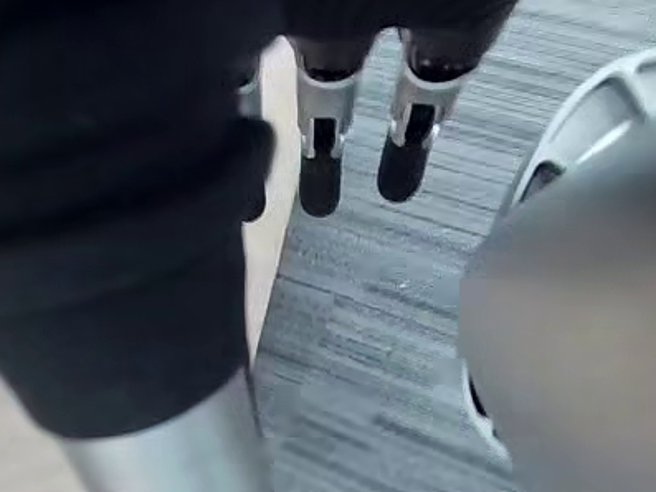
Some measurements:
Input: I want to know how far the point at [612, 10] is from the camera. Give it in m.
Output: 0.61 m
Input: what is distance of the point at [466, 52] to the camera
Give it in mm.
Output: 117 mm
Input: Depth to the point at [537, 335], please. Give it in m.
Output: 0.13 m
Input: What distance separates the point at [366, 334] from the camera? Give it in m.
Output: 0.58 m
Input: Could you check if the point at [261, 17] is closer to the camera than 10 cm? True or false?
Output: true
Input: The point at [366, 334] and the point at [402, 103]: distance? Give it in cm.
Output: 45 cm
